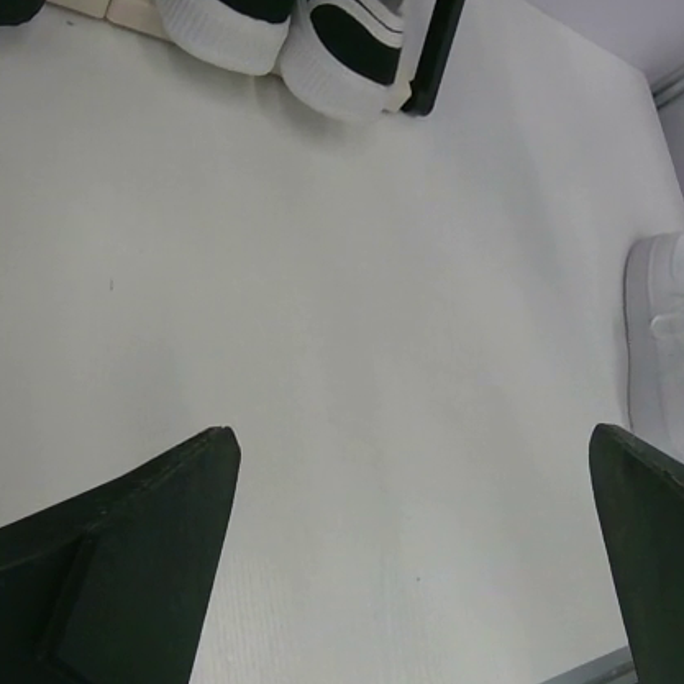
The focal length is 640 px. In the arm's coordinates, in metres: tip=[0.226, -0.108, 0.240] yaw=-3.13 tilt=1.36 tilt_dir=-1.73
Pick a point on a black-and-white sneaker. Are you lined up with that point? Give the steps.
Black-and-white sneaker: pixel (342, 51)
Going straight down, the gripper lands at: (130, 551)
Error right in the image: about 0.049 m
Error up in the image: about 0.294 m
Image right, in the arm's axes = (cos(yaw), sin(yaw)) = (cos(-3.13), sin(-3.13)) = (-1.000, -0.012)
Image up, in the arm's axes = (-sin(yaw), cos(yaw)) = (0.012, -1.000)
Move = error right * image right + error up * image up = 0.049 * (-1.000, -0.012) + 0.294 * (0.012, -1.000) = (-0.045, -0.295) m
Target = tip + move = (0.226, -0.108) + (-0.045, -0.295) = (0.181, -0.403) m
Length of the move = sqrt((-0.045)^2 + (-0.295)^2) = 0.298 m
Lined up (within 0.02 m)? 0.298 >= 0.02, so no
